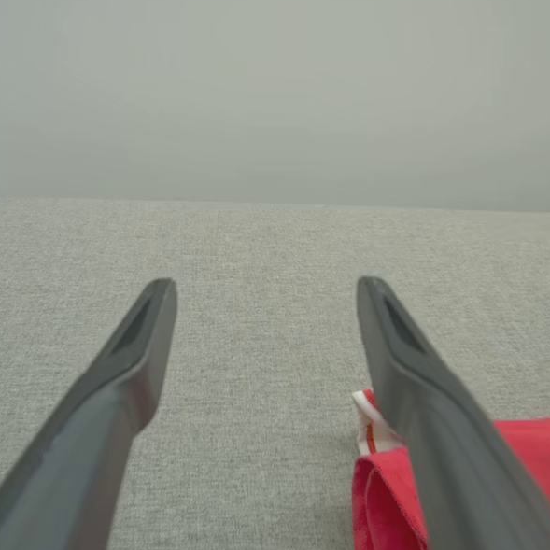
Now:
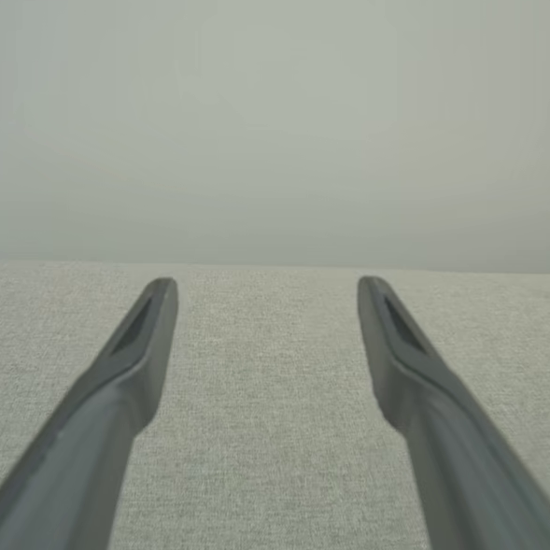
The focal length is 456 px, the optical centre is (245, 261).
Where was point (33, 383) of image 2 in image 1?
[57, 301]
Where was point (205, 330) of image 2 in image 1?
[222, 255]
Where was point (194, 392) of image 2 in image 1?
[214, 309]
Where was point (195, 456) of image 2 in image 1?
[218, 363]
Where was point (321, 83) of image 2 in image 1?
[332, 18]
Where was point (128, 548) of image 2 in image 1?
[159, 440]
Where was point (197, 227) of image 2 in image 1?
[205, 171]
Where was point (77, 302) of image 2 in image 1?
[94, 231]
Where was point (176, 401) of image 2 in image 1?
[197, 316]
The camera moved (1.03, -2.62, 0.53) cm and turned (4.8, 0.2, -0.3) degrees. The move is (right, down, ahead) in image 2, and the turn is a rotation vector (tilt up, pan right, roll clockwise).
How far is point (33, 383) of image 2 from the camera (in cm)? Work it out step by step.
Match in image 1: (57, 301)
Lens distortion: small
Corrected for the turn = (57, 301) rotated by (-4.8, -0.2, 0.3) degrees = (53, 339)
Parallax in y = 339 - 383 = -44 px
Pixels from centre = 339 - 261 = 78 px
Depth = (focal length × move down - pixels from centre × move ahead) / parallax = (456 × (-2.62) - 78 × 0.53) / (-44) = (-1194.72 - 41.34) / (-44) = -1236.06 / (-44) = 28.1 cm
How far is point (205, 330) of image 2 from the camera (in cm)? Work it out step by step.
Match in image 1: (222, 255)
Lens distortion: small
Corrected for the turn = (222, 255) rotated by (-4.8, -0.2, 0.3) degrees = (220, 293)
Parallax in y = 293 - 330 = -37 px
Pixels from centre = 293 - 261 = 32 px
Depth = (focal length × move down - pixels from centre × move ahead) / parallax = (456 × (-2.62) - 32 × 0.53) / (-37) = (-1194.72 - 16.96) / (-37) = -1211.68 / (-37) = 32.7 cm
